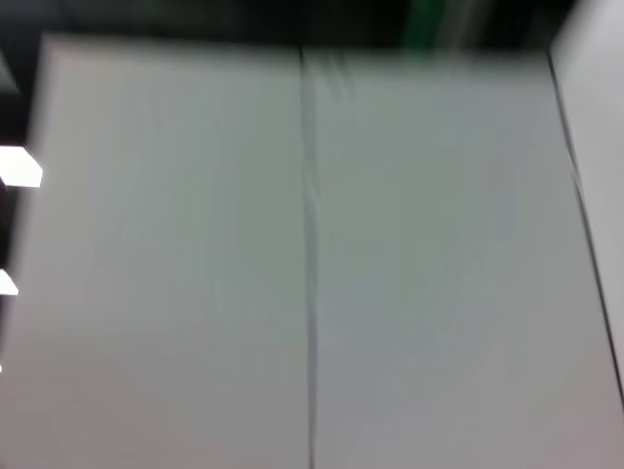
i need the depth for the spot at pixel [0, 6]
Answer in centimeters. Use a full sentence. From the viewpoint of this photo, the spot at pixel [0, 6] is 299.6 cm away.
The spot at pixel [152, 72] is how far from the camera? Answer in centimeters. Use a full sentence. The range from the camera to the spot at pixel [152, 72] is 99.7 cm.
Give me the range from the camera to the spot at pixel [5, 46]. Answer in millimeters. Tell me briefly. The spot at pixel [5, 46] sits 3143 mm from the camera.
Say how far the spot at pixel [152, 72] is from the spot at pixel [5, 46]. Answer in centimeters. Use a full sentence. A straight line from the spot at pixel [152, 72] to the spot at pixel [5, 46] would be 251.1 cm long.
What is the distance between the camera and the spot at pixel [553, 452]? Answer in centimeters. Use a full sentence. The z-distance from the camera to the spot at pixel [553, 452] is 82.0 cm.
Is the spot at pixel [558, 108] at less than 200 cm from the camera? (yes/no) yes
